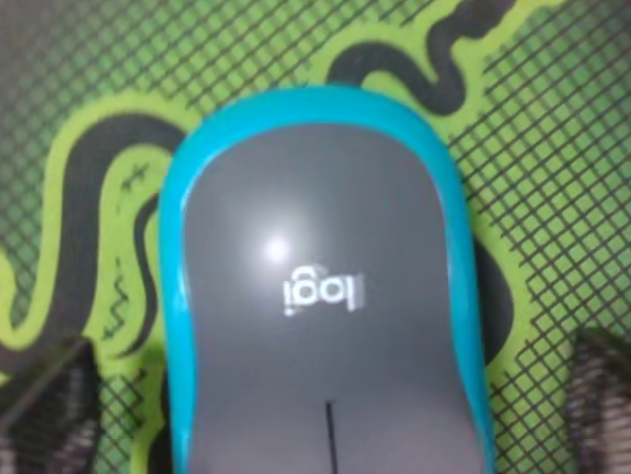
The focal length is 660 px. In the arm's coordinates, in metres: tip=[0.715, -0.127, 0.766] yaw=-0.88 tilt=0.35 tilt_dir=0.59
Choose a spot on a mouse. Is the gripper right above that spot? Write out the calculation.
Mouse: at (324, 289)
Going straight down, the gripper lands at: (331, 384)
Gap right in the image ≈ -0.002 m
Gap up in the image ≈ 0.018 m
Image right, in the arm's axes = (cos(yaw), sin(yaw)) = (cos(-0.88), sin(-0.88)) = (0.637, -0.771)
Image up, in the arm's axes = (-sin(yaw), cos(yaw)) = (0.771, 0.637)
Move = gap right × image right + gap up × image up = -0.002 × (0.637, -0.771) + 0.018 × (0.771, 0.637) = (0.013, 0.013) m
Goal = tip + move = (0.715, -0.127) + (0.013, 0.013) = (0.728, -0.114) m
Length of the move = √(0.013² + 0.013²) = 0.018 m
Lined up (within 0.02 m)? 0.018 < 0.02, so yes
